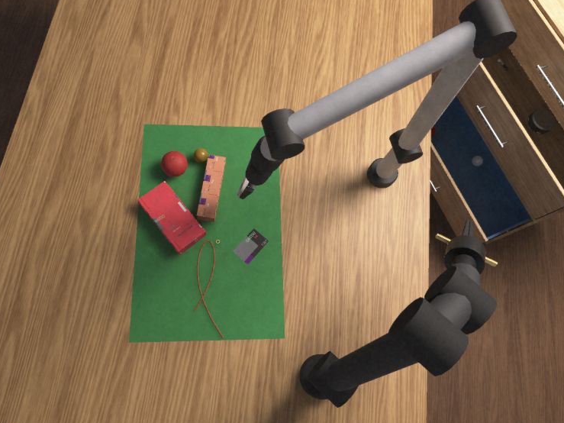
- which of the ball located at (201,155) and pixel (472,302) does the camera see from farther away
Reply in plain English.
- Measured from the camera, the farther of the ball located at (201,155) and pixel (472,302) is the ball located at (201,155).
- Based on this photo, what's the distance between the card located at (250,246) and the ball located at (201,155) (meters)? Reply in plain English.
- Taking depth into account, the card located at (250,246) and the ball located at (201,155) are 0.28m apart.
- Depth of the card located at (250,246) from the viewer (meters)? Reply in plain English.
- The camera sees the card located at (250,246) at a depth of 1.21m.
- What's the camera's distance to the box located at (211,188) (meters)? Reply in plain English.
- The box located at (211,188) lies at roughly 1.20m from the camera.
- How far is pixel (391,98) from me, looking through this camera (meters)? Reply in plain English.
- The estimated depth of pixel (391,98) from the camera is 1.41m.
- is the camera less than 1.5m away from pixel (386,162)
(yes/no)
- yes
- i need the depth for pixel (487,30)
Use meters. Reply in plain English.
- The distance between the lens and pixel (487,30) is 0.68m.
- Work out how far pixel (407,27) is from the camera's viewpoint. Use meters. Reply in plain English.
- Looking through the camera, pixel (407,27) is about 1.50m away.
